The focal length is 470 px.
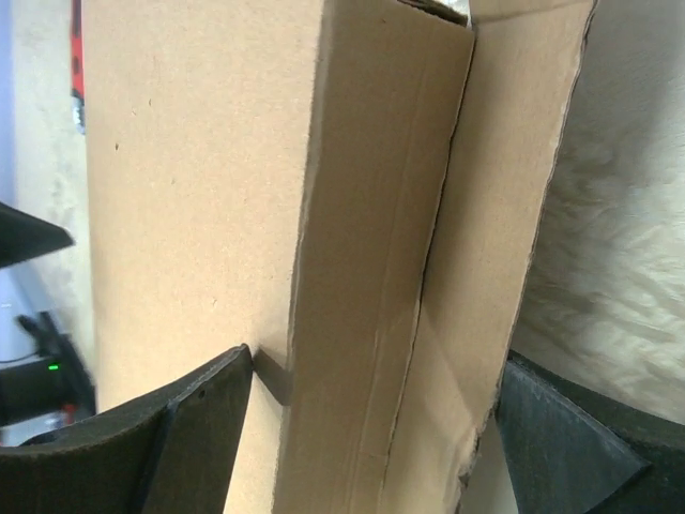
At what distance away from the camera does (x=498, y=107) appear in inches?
4.73

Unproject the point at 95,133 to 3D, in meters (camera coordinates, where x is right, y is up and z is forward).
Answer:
(-0.123, 0.062, 0.241)

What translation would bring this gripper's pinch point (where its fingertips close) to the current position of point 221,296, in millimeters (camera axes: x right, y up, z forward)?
(-50, 15, 13)

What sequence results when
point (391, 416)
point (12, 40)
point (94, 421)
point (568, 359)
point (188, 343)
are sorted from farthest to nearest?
point (12, 40) → point (188, 343) → point (391, 416) → point (568, 359) → point (94, 421)

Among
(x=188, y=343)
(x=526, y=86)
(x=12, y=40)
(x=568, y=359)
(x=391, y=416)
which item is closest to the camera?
(x=526, y=86)

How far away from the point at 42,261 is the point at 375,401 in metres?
0.609

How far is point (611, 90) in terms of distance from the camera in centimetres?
12.5

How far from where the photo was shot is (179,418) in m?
0.093

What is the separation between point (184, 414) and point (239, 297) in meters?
0.059

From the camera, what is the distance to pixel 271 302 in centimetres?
13.8

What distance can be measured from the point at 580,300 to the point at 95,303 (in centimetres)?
25.7

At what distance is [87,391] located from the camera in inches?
20.63

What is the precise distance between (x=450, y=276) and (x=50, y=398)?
21.49 inches

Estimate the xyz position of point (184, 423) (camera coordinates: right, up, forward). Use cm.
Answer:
(-3.2, -3.4, 9.6)

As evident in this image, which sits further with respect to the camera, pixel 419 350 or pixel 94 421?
pixel 419 350

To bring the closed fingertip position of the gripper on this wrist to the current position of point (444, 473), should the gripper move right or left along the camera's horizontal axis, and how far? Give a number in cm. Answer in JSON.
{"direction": "right", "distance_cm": 2.4}

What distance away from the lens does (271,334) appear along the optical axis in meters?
0.140

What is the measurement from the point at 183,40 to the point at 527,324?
0.491ft

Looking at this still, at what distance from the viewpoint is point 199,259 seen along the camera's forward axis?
170 mm

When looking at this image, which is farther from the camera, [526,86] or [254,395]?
[254,395]

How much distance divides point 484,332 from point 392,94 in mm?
69

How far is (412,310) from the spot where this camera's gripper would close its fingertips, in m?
0.018

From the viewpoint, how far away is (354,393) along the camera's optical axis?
0.152 m

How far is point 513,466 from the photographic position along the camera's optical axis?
0.118 meters

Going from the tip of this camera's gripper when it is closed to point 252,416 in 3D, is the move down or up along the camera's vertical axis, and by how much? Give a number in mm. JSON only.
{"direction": "down", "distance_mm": 25}

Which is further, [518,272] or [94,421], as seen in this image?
[518,272]

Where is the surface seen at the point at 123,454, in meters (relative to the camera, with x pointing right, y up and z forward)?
(-0.034, -0.031, 0.074)
